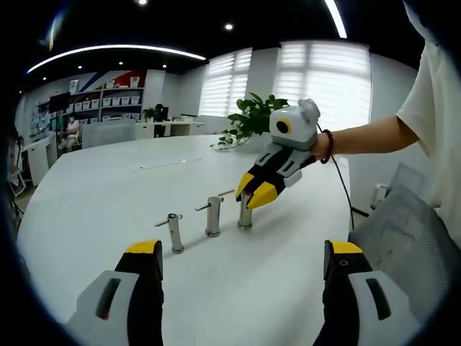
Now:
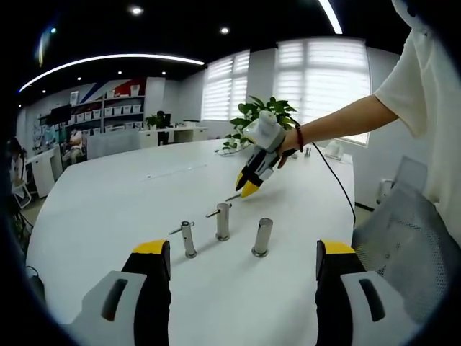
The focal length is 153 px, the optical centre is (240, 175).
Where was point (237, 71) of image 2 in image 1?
[238, 68]
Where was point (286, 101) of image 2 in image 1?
[285, 100]
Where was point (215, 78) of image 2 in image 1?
[215, 74]
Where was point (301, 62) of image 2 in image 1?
[303, 63]
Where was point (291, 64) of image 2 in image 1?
[293, 65]
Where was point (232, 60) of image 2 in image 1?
[233, 57]
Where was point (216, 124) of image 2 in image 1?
[213, 120]
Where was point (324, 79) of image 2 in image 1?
[325, 82]
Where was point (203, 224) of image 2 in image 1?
[191, 218]
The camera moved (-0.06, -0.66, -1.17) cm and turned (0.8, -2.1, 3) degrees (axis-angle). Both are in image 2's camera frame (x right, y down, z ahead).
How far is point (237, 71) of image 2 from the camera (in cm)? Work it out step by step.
In image 1: (238, 68)
Lens distortion: too large to triangulate
Depth ≈ 297.0 cm
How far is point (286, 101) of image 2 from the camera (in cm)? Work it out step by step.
In image 1: (285, 100)
Lens distortion: too large to triangulate
Depth ≈ 77.0 cm
